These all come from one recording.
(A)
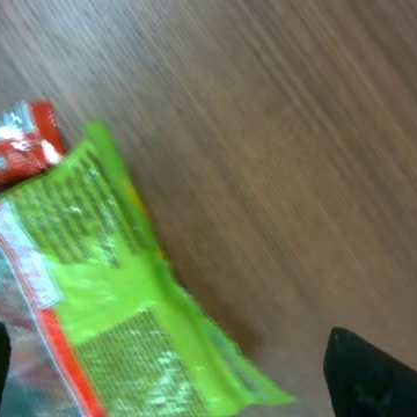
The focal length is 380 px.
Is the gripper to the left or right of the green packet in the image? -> right
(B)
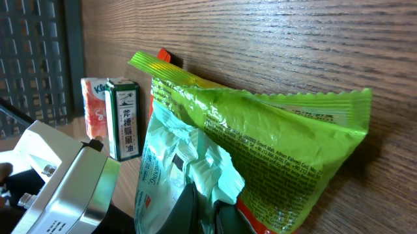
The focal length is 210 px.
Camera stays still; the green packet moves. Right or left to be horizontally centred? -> left
